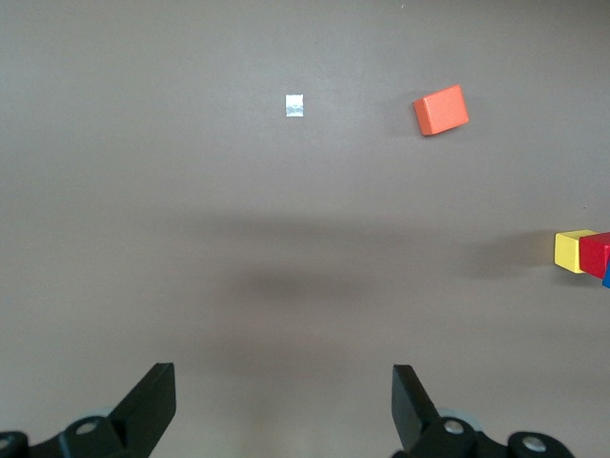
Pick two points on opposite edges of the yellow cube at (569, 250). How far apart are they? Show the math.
Real size ≈ 5.7 cm
Opposite edges: (564, 269), (576, 231)
Size in pixels = √((576 - 564)² + (269 - 231)²) = 40 px
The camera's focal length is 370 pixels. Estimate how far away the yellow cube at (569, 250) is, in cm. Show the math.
Distance = focal length × real size / size in pixels = 370 × 5.7 / 40 = 52.7 cm
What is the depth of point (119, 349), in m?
0.606
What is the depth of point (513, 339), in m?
0.597
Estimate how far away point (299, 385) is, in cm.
61.8
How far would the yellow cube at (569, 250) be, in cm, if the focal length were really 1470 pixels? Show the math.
Distance = focal length × real size / size in pixels = 1470 × 5.7 / 40 = 209.5 cm
